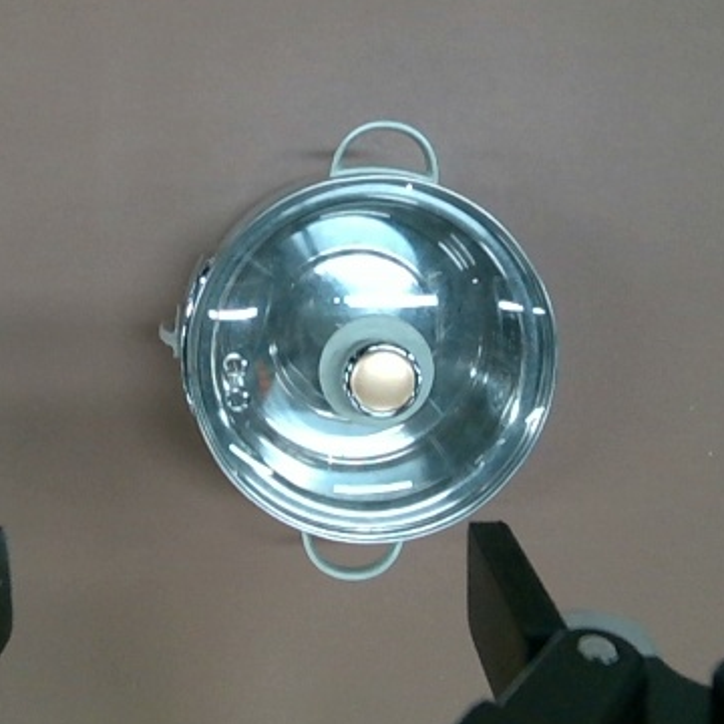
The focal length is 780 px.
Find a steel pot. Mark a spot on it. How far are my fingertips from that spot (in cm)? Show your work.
Where the fingertips would meet: pixel (239, 538), depth ≈ 16.4 cm
Steel pot: pixel (363, 342), depth ≈ 46.1 cm
Forward = object depth - fingertip depth = 46.1 - 16.4 = 29.7 cm
Right of the fingertips ≈ 5.4 cm
Down from the fingertips ≈ -0.7 cm
Straight-line distance = sqrt(forward^2 + right^2 + down^2) = sqrt(29.7^2 + 5.4^2 + (-0.7)^2) = 30.2 cm
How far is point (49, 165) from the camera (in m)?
0.620
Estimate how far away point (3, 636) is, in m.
0.146
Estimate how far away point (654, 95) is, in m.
0.628
